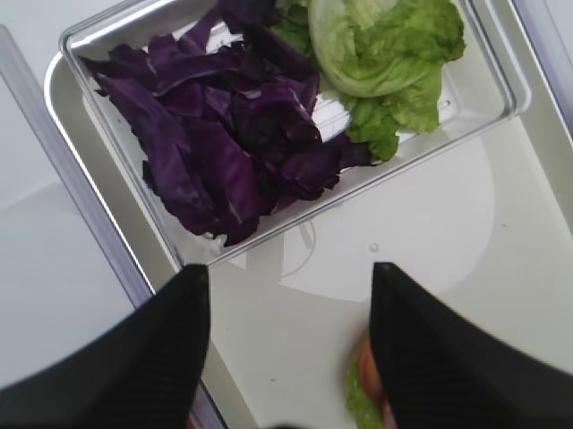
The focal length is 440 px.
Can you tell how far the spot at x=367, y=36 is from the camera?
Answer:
9.1 inches.
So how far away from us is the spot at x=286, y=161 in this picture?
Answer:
9.5 inches.
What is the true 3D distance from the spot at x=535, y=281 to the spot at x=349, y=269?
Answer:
4.7 inches.
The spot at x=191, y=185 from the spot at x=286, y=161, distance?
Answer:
2.1 inches.
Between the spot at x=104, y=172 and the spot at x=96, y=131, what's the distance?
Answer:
1.0 inches.
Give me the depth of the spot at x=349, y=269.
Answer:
10.8 inches.
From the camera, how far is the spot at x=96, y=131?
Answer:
10.1 inches.
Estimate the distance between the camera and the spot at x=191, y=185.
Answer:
8.9 inches.
